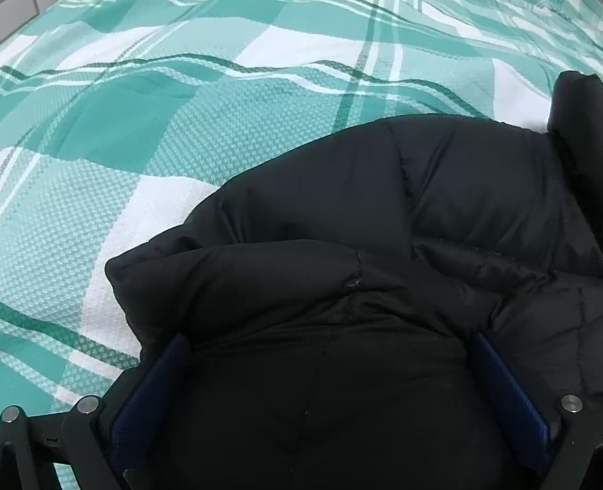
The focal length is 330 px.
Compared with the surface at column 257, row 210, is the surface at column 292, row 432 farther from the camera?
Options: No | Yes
No

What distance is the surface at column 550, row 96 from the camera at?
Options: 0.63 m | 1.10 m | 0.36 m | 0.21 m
0.21 m

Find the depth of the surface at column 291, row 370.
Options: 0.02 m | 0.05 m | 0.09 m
0.09 m

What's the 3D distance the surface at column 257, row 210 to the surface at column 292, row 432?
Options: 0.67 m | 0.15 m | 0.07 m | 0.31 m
0.07 m

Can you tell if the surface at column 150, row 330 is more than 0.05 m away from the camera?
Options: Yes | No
Yes

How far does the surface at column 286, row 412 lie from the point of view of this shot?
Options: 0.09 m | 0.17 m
0.09 m

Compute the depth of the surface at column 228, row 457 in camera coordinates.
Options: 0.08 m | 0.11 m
0.08 m

